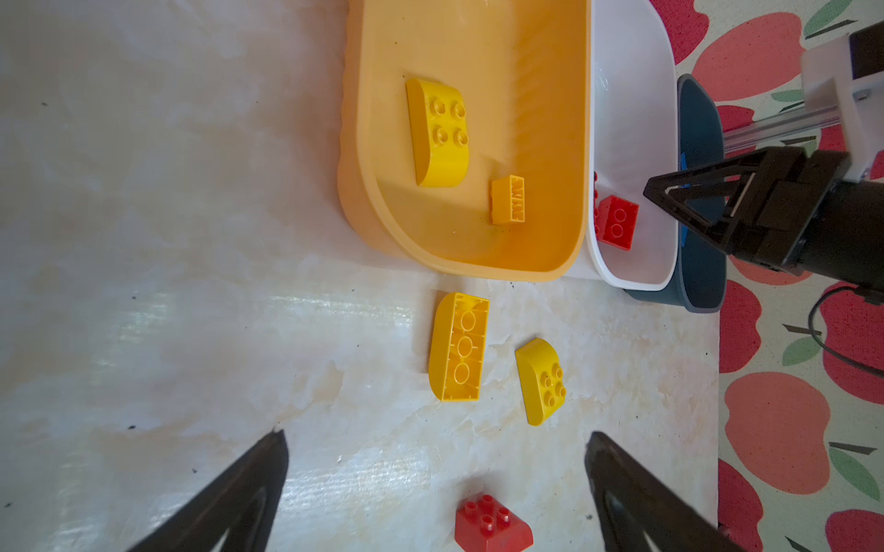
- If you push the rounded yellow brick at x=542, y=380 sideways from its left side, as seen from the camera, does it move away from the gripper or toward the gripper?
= away from the gripper
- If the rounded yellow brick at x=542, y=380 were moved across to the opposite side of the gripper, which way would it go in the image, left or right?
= left
